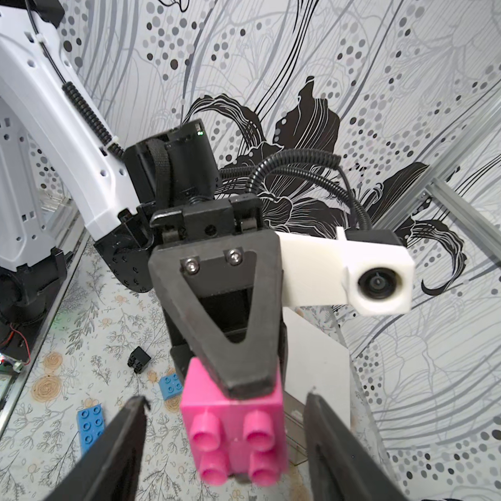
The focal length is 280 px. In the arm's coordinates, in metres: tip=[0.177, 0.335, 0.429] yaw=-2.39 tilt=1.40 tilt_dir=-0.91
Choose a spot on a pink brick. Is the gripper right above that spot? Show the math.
Pink brick: at (236, 433)
Spot straight below the gripper: (226, 410)
Gap right in the picture ≈ 0.001 m
Gap up in the picture ≈ -0.008 m
Picture right, in the arm's axes = (cos(yaw), sin(yaw)) = (cos(-2.39), sin(-2.39)) = (-0.731, -0.683)
Picture up, in the arm's axes = (-sin(yaw), cos(yaw)) = (0.683, -0.731)
Move = gap right × picture right + gap up × picture up = 0.001 × (-0.731, -0.683) + (-0.008) × (0.683, -0.731) = (-0.006, 0.005) m
Goal = tip + move = (0.177, 0.335) + (-0.006, 0.005) = (0.171, 0.340) m
Length of the move = √((-0.006)² + 0.005²) = 0.008 m
Lined up (within 0.02 m)? 0.008 < 0.02, so yes
